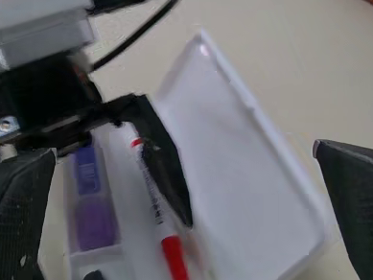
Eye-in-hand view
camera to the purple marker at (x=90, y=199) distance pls 10.9 in
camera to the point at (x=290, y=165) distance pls 8.0 in
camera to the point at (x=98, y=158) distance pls 11.9 in
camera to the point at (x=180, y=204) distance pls 7.8 in
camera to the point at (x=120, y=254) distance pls 10.2 in
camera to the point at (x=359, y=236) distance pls 3.4 in
